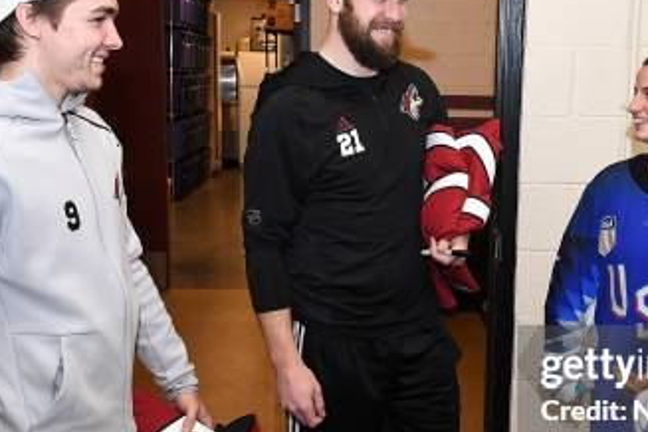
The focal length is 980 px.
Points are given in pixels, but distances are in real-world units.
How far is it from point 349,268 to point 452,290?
0.30 meters

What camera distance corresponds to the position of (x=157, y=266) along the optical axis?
23.1 ft

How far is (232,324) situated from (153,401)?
4266mm

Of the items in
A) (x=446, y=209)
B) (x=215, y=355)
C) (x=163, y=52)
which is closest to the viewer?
(x=446, y=209)

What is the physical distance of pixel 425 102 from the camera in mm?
2407

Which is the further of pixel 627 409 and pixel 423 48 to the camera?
pixel 423 48

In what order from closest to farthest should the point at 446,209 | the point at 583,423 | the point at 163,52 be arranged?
the point at 446,209, the point at 583,423, the point at 163,52

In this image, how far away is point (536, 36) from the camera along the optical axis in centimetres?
287

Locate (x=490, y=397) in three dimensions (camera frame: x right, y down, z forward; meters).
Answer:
(0.52, 0.57, 3.04)

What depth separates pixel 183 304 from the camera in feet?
22.4

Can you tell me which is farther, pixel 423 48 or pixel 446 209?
pixel 423 48

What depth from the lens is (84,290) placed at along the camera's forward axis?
1.69 m

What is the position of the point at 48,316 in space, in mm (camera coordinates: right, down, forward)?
(-453, 166, 1657)

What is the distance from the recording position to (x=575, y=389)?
238 centimetres

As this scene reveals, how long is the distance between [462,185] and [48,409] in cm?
105

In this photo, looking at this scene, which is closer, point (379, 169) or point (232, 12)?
point (379, 169)

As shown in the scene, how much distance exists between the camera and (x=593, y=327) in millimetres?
2302

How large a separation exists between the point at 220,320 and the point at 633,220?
4418 mm

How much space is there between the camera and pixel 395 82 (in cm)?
237

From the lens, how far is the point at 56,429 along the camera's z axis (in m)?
1.67

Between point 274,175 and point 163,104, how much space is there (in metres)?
4.78

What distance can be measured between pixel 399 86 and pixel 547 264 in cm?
92

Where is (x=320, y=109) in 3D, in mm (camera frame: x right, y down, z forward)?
(-8, -242, 2257)
